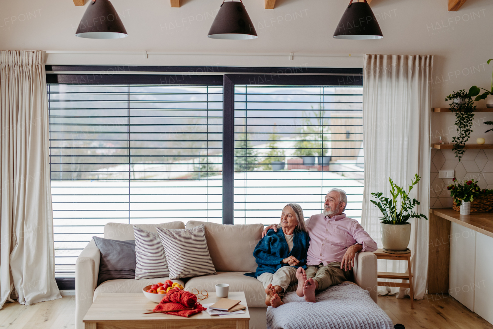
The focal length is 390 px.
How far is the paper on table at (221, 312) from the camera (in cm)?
241.0
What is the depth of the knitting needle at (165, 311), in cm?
241.2
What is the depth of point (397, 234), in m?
3.646
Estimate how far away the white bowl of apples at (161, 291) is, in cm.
257.4
